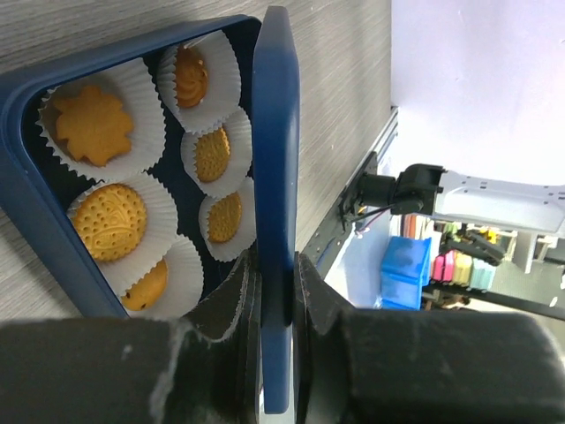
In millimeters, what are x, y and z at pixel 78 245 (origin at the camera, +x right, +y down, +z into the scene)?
(-95, 15, 160)

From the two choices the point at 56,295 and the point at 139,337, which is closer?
the point at 139,337

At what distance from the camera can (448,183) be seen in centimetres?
57.6

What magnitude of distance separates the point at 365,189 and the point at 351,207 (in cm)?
4.9

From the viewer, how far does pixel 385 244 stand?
98.4 centimetres

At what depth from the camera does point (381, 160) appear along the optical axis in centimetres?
80.0

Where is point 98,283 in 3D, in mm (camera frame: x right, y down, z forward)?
(-94, 36, 175)

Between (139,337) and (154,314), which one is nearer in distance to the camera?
(139,337)

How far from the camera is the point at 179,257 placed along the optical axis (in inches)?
10.54

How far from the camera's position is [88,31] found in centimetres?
19.6

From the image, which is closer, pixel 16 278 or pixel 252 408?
pixel 252 408

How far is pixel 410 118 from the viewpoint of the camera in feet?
2.85

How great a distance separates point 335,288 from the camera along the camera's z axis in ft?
2.17

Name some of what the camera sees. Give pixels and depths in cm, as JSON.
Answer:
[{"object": "cookies", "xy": [95, 124], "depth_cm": 19.5}]

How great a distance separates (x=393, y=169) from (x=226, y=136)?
71.2 centimetres

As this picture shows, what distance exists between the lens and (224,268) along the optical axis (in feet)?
1.10

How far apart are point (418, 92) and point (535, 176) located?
33.6 cm

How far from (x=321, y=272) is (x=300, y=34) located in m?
0.36
